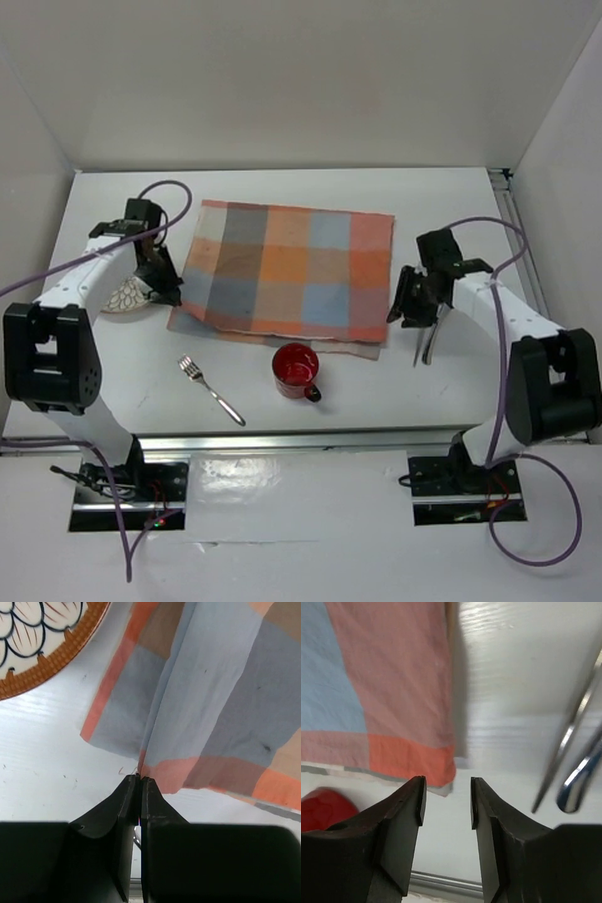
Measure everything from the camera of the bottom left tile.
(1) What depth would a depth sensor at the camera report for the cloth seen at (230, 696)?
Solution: 8.0 inches.
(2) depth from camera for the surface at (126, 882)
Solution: 3.9 inches.
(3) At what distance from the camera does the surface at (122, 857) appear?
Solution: 3.2 inches.
